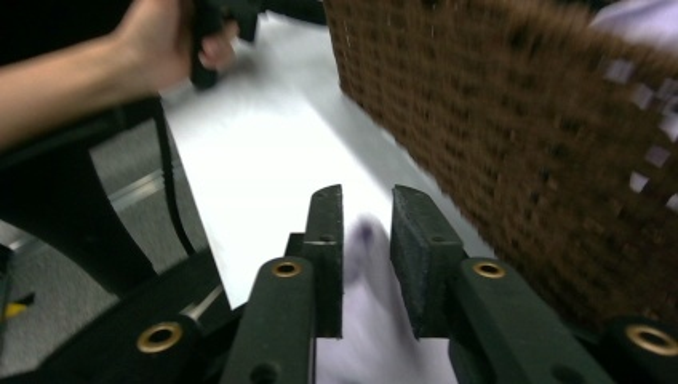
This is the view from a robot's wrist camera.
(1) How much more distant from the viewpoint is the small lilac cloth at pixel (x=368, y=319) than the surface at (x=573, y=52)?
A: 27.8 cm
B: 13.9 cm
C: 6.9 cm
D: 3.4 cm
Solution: C
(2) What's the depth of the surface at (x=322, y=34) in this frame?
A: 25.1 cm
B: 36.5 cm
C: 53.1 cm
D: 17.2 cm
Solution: B
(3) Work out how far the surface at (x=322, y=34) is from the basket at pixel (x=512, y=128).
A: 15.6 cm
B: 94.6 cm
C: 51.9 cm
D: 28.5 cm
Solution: D
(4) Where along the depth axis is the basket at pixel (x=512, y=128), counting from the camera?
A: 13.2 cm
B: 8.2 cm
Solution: A
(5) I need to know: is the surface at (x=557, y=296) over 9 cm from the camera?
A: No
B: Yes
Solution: B
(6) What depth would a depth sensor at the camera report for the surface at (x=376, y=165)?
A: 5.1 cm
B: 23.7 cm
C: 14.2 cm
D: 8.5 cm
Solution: B
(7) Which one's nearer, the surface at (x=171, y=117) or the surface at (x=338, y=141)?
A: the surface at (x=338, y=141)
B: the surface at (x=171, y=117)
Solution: A
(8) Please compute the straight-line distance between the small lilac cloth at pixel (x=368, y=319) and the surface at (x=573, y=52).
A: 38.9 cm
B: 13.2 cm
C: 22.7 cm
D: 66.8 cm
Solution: B
